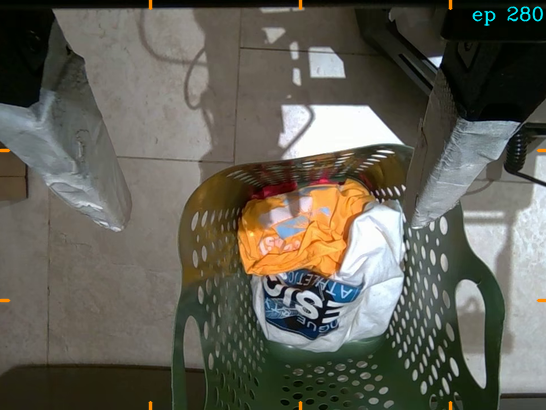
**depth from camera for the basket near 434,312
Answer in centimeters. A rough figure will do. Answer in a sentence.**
The camera is 42 cm from the basket near 434,312.

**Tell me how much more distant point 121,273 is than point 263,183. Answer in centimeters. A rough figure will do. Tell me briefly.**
Close to 15 cm.

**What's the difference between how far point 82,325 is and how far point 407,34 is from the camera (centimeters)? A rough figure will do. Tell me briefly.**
About 28 cm.

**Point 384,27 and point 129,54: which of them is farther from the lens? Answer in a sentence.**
The more distant is point 129,54.

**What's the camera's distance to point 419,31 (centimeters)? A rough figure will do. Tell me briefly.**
Approximately 41 cm.

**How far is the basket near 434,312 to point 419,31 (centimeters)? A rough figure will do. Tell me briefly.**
33 cm or so.

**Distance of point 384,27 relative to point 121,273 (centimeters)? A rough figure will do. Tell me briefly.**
approx 58 cm

